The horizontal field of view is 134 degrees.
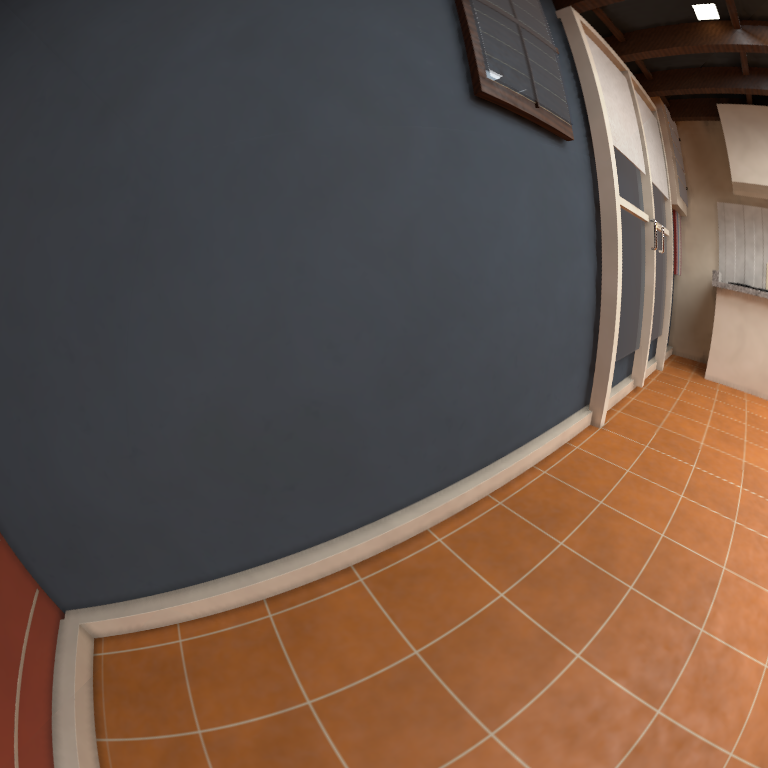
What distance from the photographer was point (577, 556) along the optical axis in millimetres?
894

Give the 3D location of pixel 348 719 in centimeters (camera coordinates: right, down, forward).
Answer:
(-8.5, 80.6, 49.2)

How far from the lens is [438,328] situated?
100.0cm

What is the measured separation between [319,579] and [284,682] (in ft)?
1.27

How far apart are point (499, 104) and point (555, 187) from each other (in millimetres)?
470

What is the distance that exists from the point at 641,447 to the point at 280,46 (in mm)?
2275

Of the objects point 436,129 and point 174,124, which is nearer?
point 174,124

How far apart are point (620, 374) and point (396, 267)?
208.3cm

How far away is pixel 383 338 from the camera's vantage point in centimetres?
91.0

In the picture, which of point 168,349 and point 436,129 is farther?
point 436,129

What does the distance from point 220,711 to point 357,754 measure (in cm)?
36.6

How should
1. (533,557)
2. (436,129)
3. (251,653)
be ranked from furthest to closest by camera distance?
(533,557) > (436,129) > (251,653)

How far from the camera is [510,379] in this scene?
1.26 meters

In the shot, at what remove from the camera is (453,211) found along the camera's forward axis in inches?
35.86

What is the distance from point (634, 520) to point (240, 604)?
1.47 metres

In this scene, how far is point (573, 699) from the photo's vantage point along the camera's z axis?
1.453ft

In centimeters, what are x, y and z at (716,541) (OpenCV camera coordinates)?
(130.6, 61.9, 70.4)

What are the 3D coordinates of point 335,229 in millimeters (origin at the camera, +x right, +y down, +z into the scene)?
(-121, -385, 753)

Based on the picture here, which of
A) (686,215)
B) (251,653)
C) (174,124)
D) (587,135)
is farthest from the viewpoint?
(686,215)

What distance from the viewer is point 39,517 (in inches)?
19.24

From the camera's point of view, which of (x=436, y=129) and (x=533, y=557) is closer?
(x=436, y=129)

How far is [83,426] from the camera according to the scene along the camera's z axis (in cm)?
54.6

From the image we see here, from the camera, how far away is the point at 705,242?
6.967 ft
